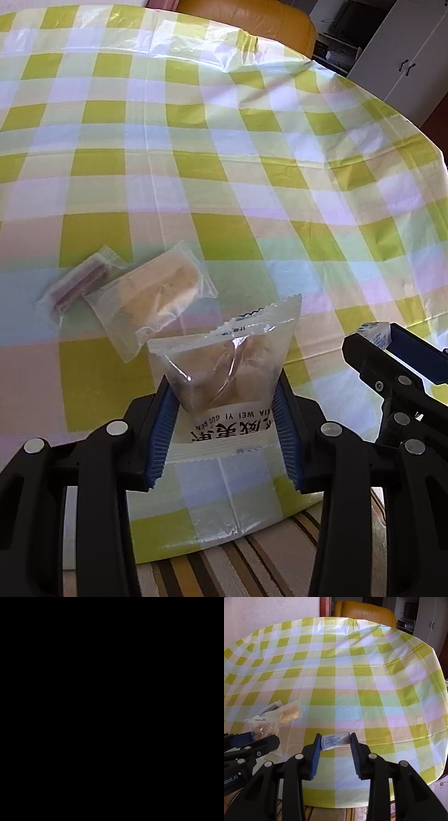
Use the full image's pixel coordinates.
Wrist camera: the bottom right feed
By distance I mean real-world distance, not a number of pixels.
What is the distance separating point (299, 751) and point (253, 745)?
0.098 meters

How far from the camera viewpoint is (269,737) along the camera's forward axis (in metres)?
0.106

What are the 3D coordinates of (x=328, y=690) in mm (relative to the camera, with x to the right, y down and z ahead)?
(-19, -46, 265)

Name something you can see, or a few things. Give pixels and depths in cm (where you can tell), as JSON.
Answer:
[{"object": "yellow-brown leather chair", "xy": [364, 612]}, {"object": "small white-and-blue wrapped snack", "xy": [335, 740], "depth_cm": 11.3}]

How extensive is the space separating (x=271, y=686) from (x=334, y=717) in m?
0.224

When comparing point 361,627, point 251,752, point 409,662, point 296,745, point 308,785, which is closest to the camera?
point 251,752

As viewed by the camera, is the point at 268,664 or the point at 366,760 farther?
the point at 268,664

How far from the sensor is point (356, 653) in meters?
0.357

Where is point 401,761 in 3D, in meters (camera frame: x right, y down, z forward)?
(0.052, 0.042, 0.065)

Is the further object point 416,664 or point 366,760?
point 416,664

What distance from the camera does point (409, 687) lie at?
0.790 ft

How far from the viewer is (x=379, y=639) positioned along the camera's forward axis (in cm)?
35.9

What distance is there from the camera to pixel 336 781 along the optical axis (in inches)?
5.50

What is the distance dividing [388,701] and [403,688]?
7.5 centimetres

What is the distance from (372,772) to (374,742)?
5.09 inches

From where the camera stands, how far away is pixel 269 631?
367 mm

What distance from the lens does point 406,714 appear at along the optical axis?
0.220 meters

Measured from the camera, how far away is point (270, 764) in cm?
6.4
